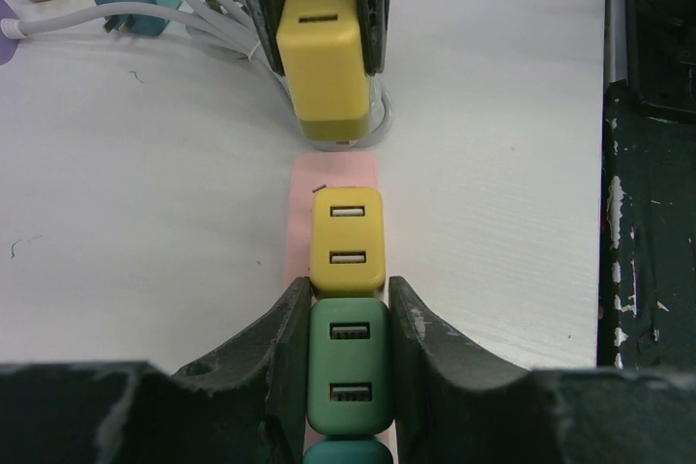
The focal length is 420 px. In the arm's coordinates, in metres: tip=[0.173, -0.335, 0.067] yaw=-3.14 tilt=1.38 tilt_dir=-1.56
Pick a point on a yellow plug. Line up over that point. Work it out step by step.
Yellow plug: at (318, 33)
Where the gripper would land: (352, 285)
Gap right in the picture ≈ -0.006 m
Gap up in the picture ≈ 0.055 m
Picture right, in the arm's axes = (cos(yaw), sin(yaw)) = (cos(-3.14), sin(-3.14)) = (-1.000, -0.002)
Picture up, in the arm's axes = (-sin(yaw), cos(yaw)) = (0.002, -1.000)
Move = gap right * picture right + gap up * picture up = -0.006 * (-1.000, -0.002) + 0.055 * (0.002, -1.000) = (0.006, -0.055) m
Goal = tip + move = (0.173, -0.335) + (0.006, -0.055) = (0.179, -0.390) m
Length of the move = sqrt(0.006^2 + (-0.055)^2) = 0.055 m
Lined up before moving (within 0.02 m)? 0.055 >= 0.02, so no
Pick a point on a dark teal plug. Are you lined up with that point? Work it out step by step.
Dark teal plug: at (138, 24)
Where the gripper would land: (352, 285)
Gap right in the picture ≈ -0.158 m
Gap up in the picture ≈ 0.221 m
Picture right, in the arm's axes = (cos(yaw), sin(yaw)) = (cos(-3.14), sin(-3.14)) = (-1.000, -0.002)
Picture up, in the arm's axes = (-sin(yaw), cos(yaw)) = (0.002, -1.000)
Move = gap right * picture right + gap up * picture up = -0.158 * (-1.000, -0.002) + 0.221 * (0.002, -1.000) = (0.158, -0.221) m
Goal = tip + move = (0.173, -0.335) + (0.158, -0.221) = (0.331, -0.556) m
Length of the move = sqrt(0.158^2 + (-0.221)^2) = 0.272 m
Lined up (within 0.02 m)? 0.272 >= 0.02, so no
